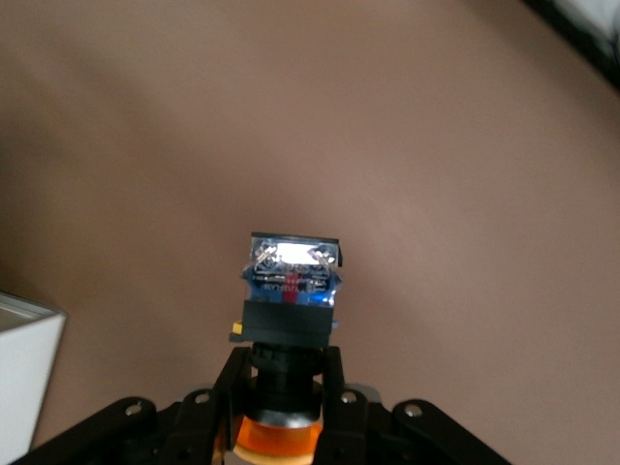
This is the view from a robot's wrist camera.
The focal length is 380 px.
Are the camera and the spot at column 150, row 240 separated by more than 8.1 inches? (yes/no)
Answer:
yes
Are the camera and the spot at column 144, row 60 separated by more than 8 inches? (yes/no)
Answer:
yes
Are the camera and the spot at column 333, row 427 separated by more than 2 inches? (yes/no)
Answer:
yes
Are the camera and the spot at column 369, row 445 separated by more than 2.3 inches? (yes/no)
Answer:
yes
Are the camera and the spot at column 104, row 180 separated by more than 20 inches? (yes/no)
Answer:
no
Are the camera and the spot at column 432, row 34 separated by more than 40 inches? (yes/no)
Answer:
no
